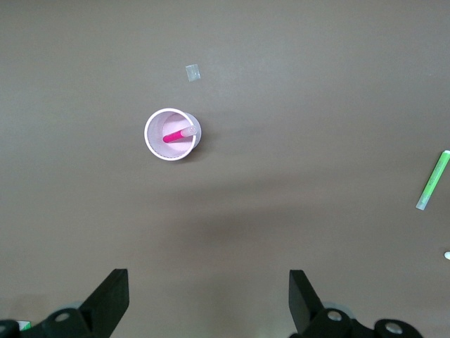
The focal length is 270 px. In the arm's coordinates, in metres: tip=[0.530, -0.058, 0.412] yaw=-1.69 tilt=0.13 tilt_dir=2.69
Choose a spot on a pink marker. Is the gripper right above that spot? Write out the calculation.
Pink marker: at (188, 132)
Going straight down, the gripper lands at: (230, 160)
Gap right in the image ≈ -0.067 m
Gap up in the image ≈ 0.066 m
Image right, in the arm's axes = (cos(yaw), sin(yaw)) = (cos(-1.69), sin(-1.69)) = (-0.119, -0.993)
Image up, in the arm's axes = (-sin(yaw), cos(yaw)) = (0.993, -0.119)
Move = gap right × image right + gap up × image up = -0.067 × (-0.119, -0.993) + 0.066 × (0.993, -0.119) = (0.074, 0.059) m
Goal = tip + move = (0.530, -0.058) + (0.074, 0.059) = (0.604, 0.001) m
Length of the move = √(0.074² + 0.059²) = 0.095 m
Lined up (within 0.02 m)? 0.095 ≥ 0.02, so no
